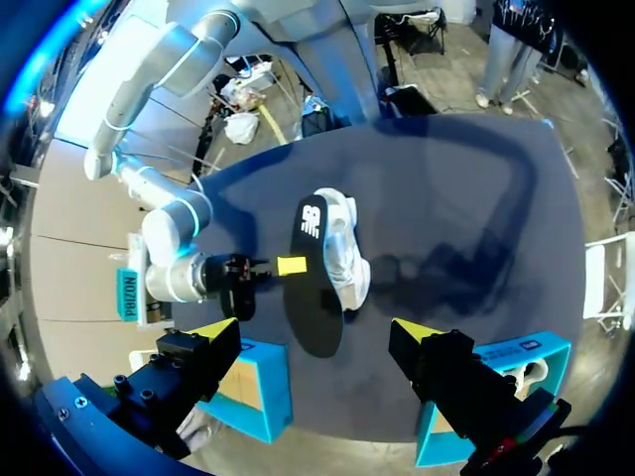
### What distance separates point (x=258, y=249) from the camera?
about 25.1 inches

### Between the black insole seen at (x=316, y=309) and point (x=258, y=249), how far is it?
about 15.6 inches

### Need depth of the black insole seen at (x=316, y=309) from the camera.
about 11.6 inches

### What is the Euclidean distance between the white shoe seen at (x=350, y=254) and the box seen at (x=260, y=392)?
about 16.2 inches

